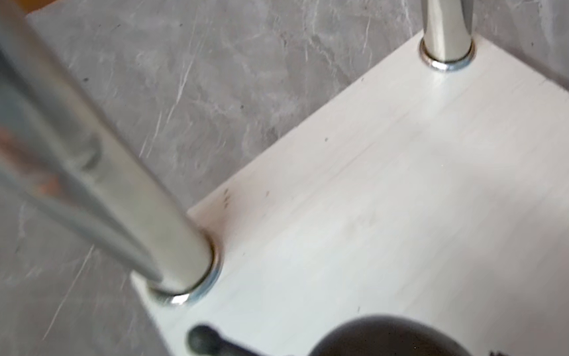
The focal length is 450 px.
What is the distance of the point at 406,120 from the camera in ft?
0.683

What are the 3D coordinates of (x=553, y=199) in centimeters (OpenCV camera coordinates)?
(11.3, 0.9, 16.9)

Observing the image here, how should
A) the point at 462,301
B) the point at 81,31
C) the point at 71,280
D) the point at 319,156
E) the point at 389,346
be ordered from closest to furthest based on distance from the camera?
the point at 389,346 → the point at 462,301 → the point at 319,156 → the point at 71,280 → the point at 81,31

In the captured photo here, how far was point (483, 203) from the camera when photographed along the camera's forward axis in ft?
0.584

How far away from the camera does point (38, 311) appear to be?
0.959 ft

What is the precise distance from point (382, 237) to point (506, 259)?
5.0cm

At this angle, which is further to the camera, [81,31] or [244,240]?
[81,31]

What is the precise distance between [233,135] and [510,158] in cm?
19.0

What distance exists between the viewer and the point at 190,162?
31.6 centimetres

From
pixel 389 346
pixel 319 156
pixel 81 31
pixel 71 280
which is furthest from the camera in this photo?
pixel 81 31

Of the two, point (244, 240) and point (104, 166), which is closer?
point (104, 166)

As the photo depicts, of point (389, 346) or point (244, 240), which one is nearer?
point (389, 346)

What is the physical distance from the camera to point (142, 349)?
0.865 ft

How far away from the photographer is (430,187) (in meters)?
0.188

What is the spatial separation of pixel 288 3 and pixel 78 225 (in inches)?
10.85

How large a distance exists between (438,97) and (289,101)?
132 mm

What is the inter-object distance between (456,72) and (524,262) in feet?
0.322

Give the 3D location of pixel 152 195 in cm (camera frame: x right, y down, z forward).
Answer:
(-4.0, 0.4, 16.0)

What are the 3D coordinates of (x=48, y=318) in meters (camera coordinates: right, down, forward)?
(-0.120, 0.068, 0.289)

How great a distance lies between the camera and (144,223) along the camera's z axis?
0.162 meters

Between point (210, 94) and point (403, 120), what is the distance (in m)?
0.175

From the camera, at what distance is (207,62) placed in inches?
14.20

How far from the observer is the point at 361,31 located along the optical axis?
33.7 cm
